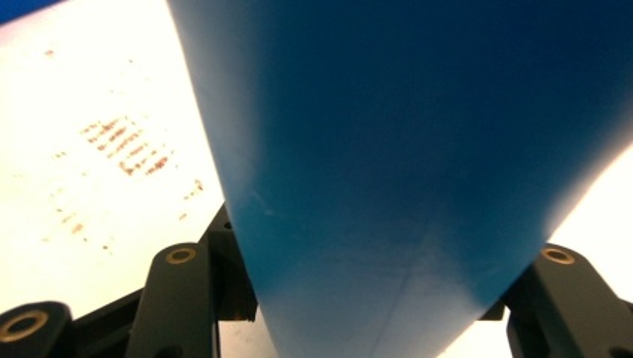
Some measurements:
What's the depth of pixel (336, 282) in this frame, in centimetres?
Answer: The depth is 6.0 centimetres.
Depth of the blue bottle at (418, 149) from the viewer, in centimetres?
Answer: Depth: 3.9 centimetres.
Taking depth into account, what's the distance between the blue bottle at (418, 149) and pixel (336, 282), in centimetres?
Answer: I get 3.2 centimetres.
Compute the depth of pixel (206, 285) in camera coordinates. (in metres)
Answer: The camera is 0.064 metres from pixel (206, 285).
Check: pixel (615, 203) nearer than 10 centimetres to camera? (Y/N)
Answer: N
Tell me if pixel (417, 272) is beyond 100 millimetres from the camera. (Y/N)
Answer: N
